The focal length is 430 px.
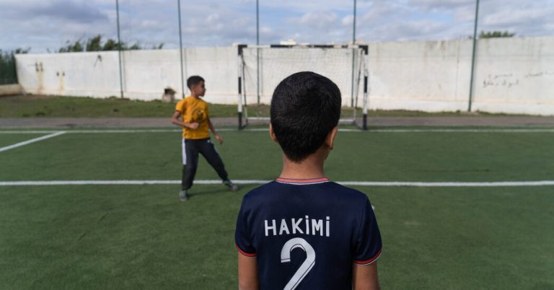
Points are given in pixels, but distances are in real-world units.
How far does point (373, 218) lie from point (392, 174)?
6605 mm

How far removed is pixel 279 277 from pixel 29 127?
1583 cm

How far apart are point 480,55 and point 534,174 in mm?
11613

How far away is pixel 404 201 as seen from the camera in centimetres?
633

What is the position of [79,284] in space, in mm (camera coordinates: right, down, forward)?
(-1834, 1298, 3959)

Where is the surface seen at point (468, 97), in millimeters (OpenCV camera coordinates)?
(8242, -2064, 18328)

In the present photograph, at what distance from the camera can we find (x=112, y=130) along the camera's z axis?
14.0m

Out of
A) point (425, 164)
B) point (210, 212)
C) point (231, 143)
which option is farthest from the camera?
point (231, 143)

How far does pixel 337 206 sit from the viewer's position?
1581mm

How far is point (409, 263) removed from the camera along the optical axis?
4.29 metres

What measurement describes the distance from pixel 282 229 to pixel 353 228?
0.27m

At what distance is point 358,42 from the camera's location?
20250 mm

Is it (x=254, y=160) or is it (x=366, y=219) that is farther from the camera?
(x=254, y=160)

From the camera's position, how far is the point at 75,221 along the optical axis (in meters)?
5.64

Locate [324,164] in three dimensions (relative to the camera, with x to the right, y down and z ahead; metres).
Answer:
(1.00, 0.41, 8.88)

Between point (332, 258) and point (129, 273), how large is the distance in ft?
10.3

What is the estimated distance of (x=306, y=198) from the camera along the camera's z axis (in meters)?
1.59

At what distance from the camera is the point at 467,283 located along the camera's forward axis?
3900 mm

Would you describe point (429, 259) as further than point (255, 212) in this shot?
Yes

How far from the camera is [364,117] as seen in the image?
45.1 feet

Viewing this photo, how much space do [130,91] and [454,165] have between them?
21.7 metres

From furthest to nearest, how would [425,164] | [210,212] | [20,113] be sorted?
[20,113], [425,164], [210,212]
